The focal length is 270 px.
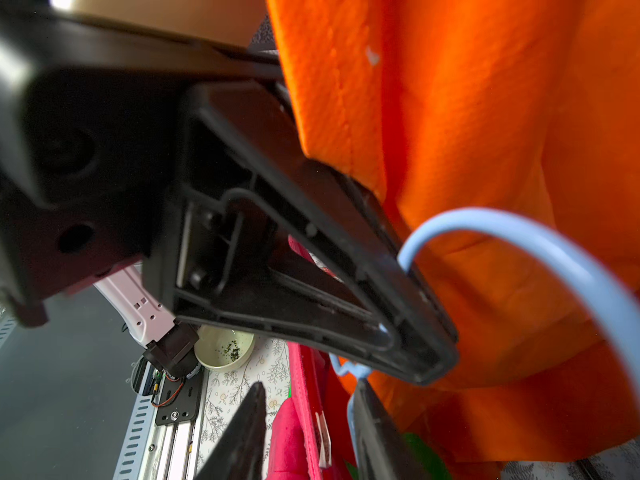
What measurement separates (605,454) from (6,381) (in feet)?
3.522

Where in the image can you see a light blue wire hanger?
(472, 215)

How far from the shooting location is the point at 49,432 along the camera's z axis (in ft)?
1.469

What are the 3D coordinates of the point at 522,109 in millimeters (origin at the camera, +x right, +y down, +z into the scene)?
(45, -27, 63)

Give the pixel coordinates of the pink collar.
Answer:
(301,415)

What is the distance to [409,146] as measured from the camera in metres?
0.073

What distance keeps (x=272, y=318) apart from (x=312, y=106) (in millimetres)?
56

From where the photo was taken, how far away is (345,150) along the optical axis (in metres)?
0.063

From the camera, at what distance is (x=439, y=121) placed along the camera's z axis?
64mm

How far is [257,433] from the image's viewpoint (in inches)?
3.14

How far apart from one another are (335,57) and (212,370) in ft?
1.783

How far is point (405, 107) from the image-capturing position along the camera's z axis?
0.224ft

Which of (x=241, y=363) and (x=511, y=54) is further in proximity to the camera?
(x=241, y=363)

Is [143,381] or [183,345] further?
[143,381]

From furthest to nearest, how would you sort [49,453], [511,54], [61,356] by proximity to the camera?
1. [61,356]
2. [49,453]
3. [511,54]

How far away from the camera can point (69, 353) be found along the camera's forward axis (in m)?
0.546

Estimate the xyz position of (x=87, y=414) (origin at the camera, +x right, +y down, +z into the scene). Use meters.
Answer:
(-0.425, 0.297, 0.468)

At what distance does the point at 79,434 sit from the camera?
44.7 centimetres
